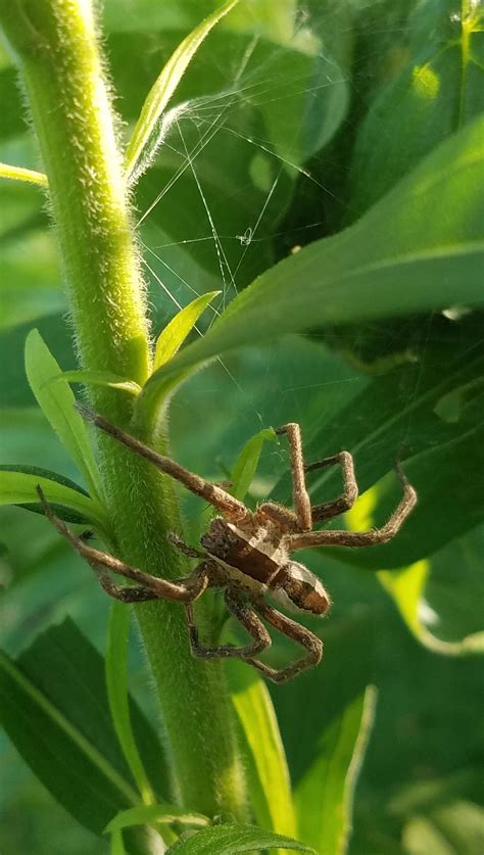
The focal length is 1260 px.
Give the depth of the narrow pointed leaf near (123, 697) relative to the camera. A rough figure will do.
6 inches
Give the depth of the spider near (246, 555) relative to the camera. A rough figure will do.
8 inches
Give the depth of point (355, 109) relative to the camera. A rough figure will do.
7 inches
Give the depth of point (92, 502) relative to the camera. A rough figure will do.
6 inches
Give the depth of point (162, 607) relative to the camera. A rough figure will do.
6 inches
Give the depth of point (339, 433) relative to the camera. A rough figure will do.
7 inches
